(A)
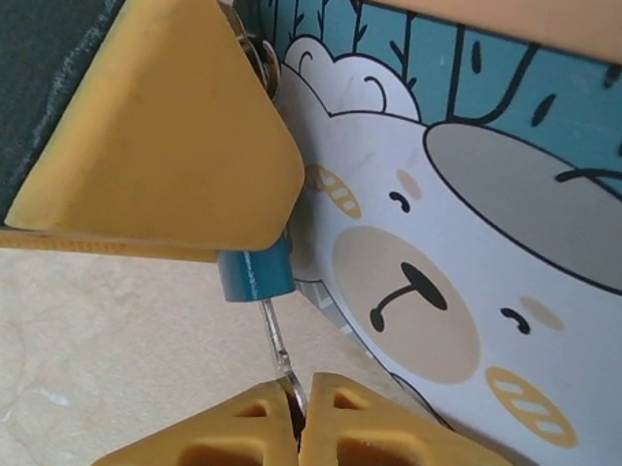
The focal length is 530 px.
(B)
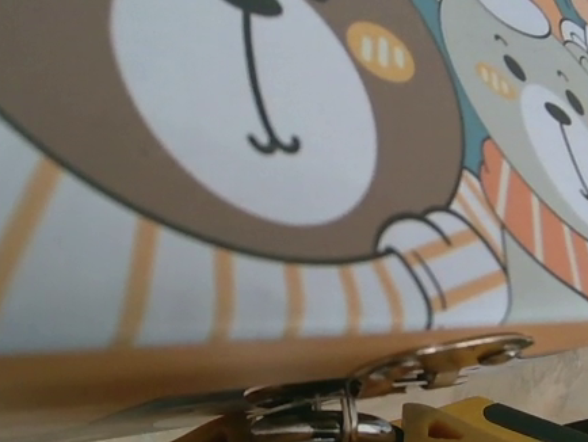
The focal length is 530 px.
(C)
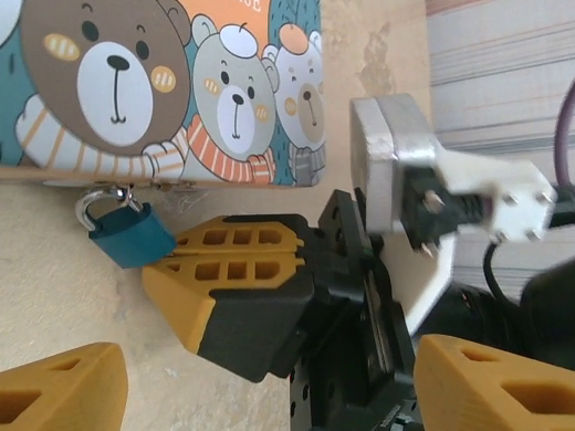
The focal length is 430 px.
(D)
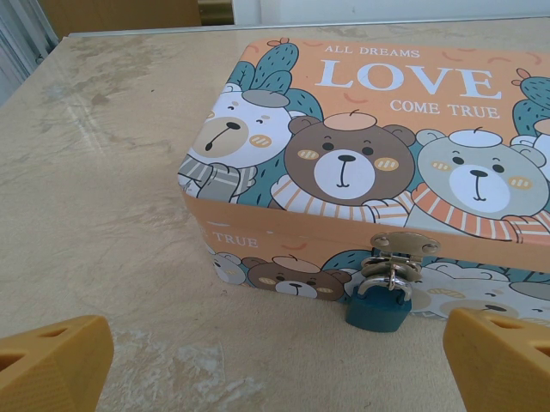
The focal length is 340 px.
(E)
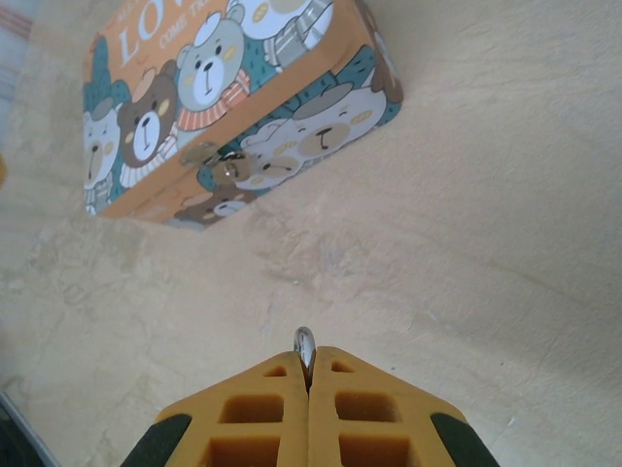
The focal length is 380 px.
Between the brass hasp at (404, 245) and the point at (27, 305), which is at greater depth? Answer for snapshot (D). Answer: point at (27, 305)
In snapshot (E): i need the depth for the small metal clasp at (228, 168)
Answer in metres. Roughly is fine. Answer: 0.19
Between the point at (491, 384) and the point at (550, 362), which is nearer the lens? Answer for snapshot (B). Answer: point at (491, 384)
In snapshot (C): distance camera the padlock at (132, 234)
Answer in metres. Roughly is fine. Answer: 0.15
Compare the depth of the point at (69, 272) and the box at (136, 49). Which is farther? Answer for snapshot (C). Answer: point at (69, 272)
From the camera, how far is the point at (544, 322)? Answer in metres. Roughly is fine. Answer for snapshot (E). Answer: 0.14
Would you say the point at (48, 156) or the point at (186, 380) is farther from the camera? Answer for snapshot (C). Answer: point at (186, 380)
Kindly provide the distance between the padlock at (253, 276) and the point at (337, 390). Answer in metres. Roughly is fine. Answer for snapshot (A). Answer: 0.02
